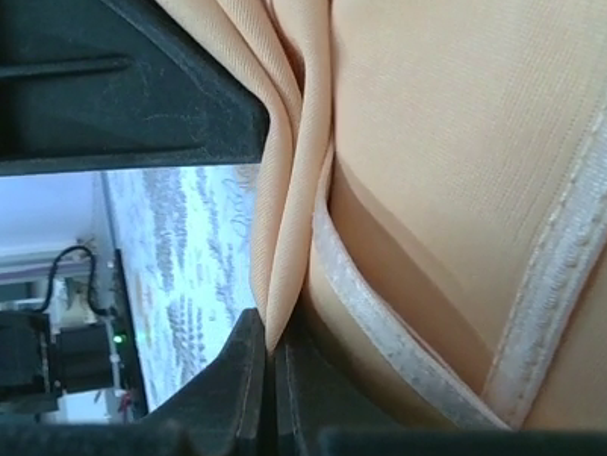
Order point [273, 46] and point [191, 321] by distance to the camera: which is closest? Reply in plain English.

Point [273, 46] is nearer the lens.

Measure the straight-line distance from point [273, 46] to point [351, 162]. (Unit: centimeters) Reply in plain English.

About 2.9 cm.

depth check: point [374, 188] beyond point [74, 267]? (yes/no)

No

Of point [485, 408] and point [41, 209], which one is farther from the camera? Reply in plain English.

Point [41, 209], by depth.

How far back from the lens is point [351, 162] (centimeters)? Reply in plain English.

Somewhere near 12.2 cm.

